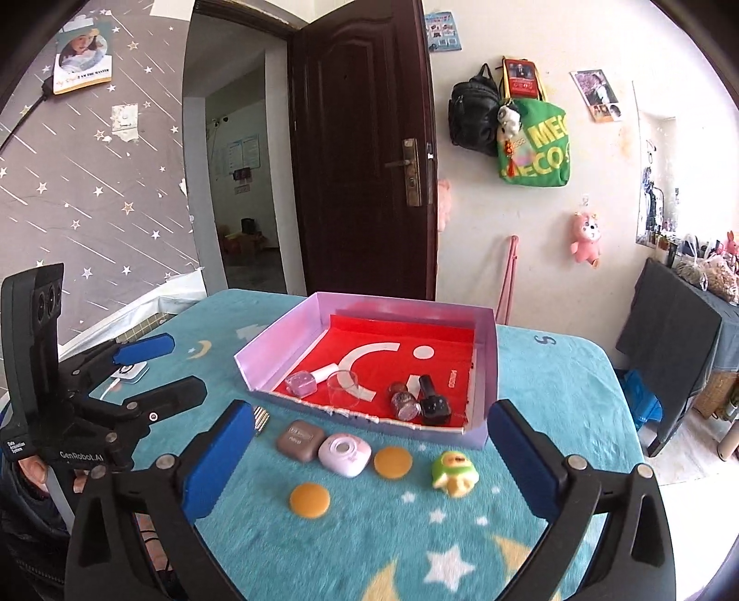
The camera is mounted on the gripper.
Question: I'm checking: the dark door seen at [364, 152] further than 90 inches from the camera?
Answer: Nope

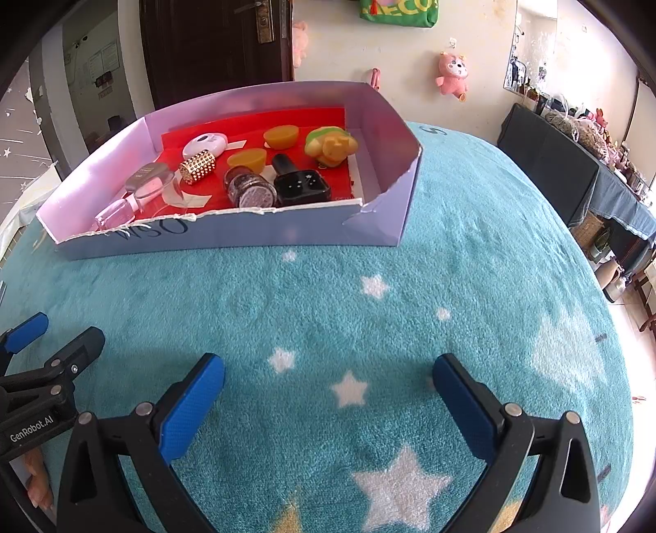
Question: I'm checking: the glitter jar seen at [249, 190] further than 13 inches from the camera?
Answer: Nope

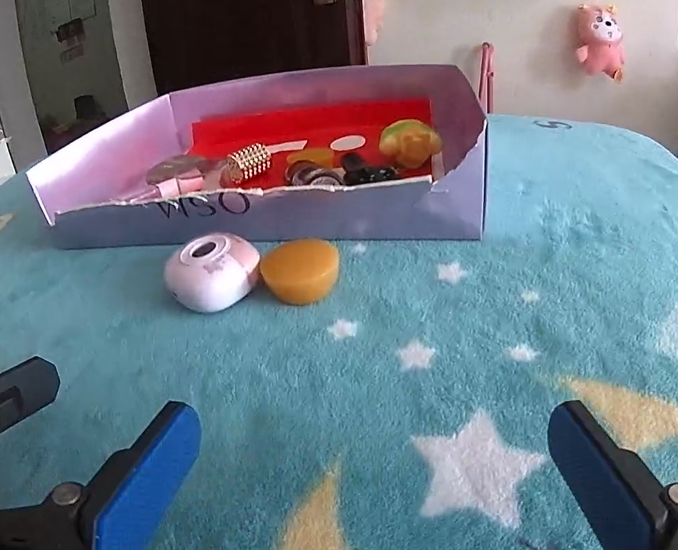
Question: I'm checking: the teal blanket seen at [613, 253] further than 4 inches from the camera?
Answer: Yep

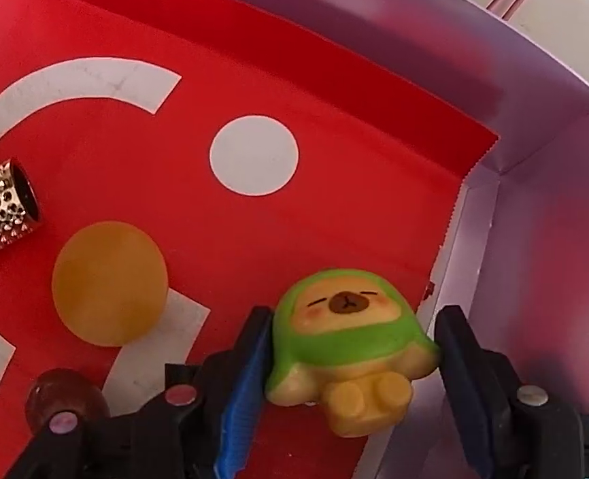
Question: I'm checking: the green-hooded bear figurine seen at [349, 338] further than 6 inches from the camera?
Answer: Nope

